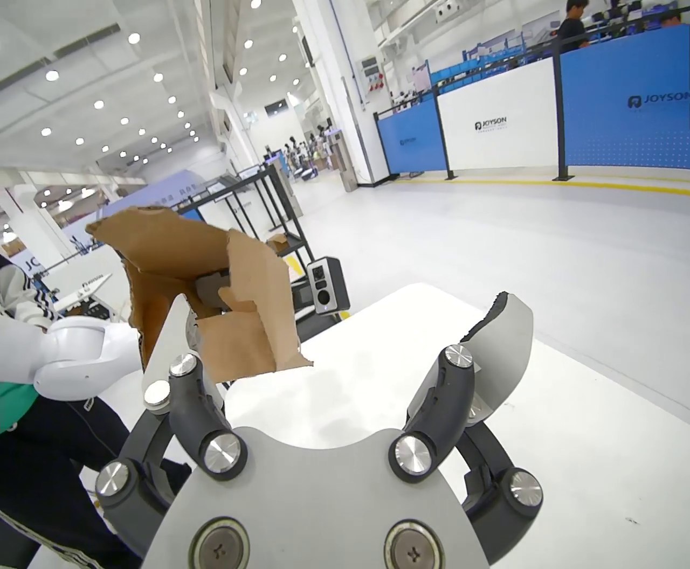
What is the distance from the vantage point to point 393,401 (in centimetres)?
45.3

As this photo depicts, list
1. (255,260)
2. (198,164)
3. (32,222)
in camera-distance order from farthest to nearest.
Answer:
(198,164) > (32,222) > (255,260)

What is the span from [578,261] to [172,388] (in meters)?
2.056

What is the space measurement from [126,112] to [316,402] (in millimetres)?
6478

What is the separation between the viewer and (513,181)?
260.8 cm

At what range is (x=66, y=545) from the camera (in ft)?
2.011

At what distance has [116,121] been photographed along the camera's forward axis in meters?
4.698

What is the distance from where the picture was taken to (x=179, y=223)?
12.2cm

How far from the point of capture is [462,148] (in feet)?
10.277

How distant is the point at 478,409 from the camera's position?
0.075 metres

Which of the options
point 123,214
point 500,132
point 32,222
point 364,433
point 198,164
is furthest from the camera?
point 198,164

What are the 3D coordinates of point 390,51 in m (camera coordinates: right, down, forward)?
(1.280, -4.209, 4.304)

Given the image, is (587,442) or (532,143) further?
(532,143)

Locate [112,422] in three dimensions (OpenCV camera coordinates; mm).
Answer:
(-638, 422, 804)

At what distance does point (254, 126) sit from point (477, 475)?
21.083ft

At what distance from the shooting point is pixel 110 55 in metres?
3.390

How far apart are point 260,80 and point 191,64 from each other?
1.349 meters

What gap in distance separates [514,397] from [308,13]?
16.779ft

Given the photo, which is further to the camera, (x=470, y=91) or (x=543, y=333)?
(x=470, y=91)

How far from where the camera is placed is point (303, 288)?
0.334 metres

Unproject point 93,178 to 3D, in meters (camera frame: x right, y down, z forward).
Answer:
(-4.375, -2.108, 4.939)

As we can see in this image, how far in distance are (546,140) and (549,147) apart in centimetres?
7.3

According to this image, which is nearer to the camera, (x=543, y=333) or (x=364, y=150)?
(x=543, y=333)
